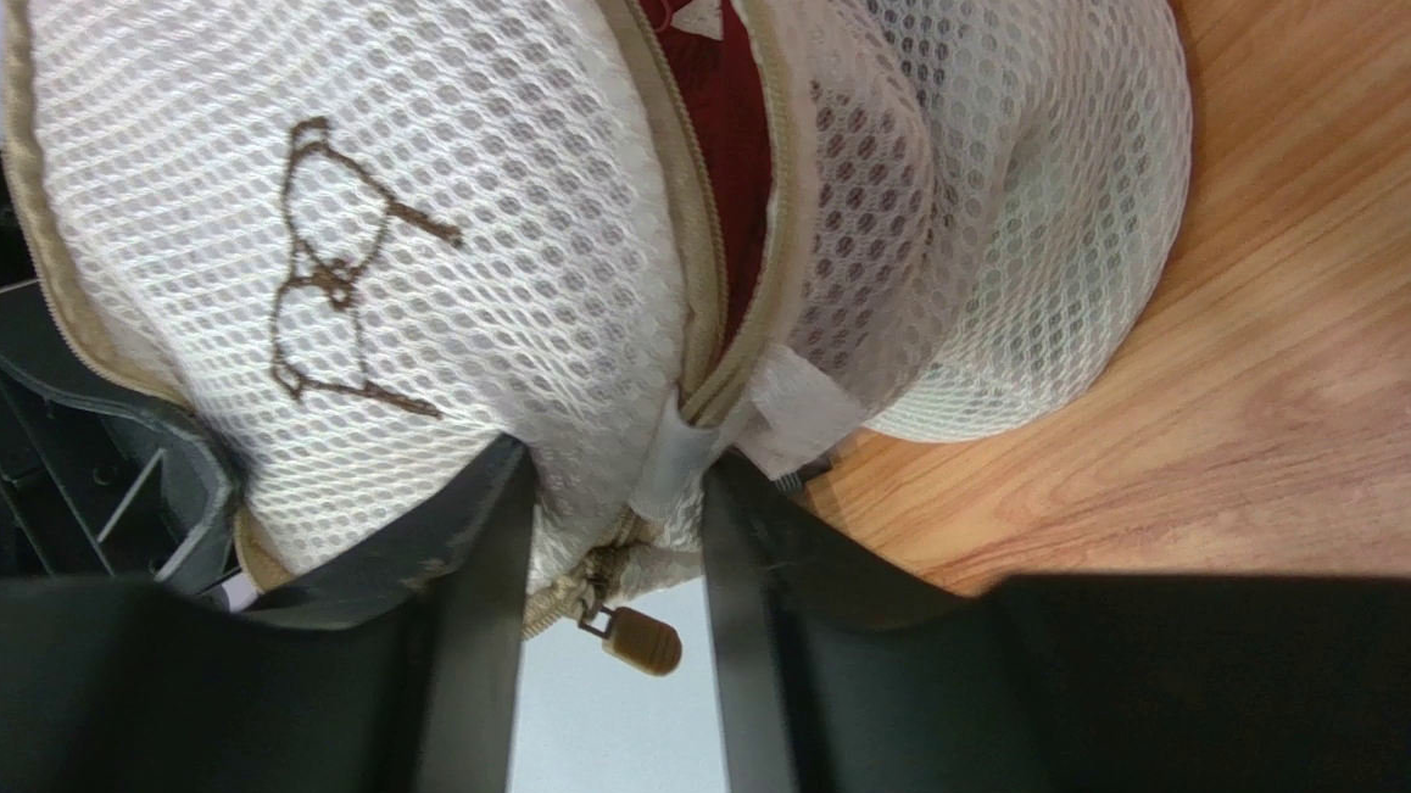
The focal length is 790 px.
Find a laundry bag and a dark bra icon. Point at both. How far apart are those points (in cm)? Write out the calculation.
Laundry bag: pixel (650, 194), depth ≈ 10.6 cm
Dark bra icon: pixel (341, 212), depth ≈ 12.4 cm
Difference in the image plane ≈ 4.8 cm
Depth difference = 12.4 - 10.6 = 1.8 cm
Straight-line distance = √(difference in the image plane² + depth difference²) = √(4.8² + 1.8²) = 5.1 cm
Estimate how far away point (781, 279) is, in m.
0.116
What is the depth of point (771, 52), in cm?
11.6
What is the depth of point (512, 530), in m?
0.113
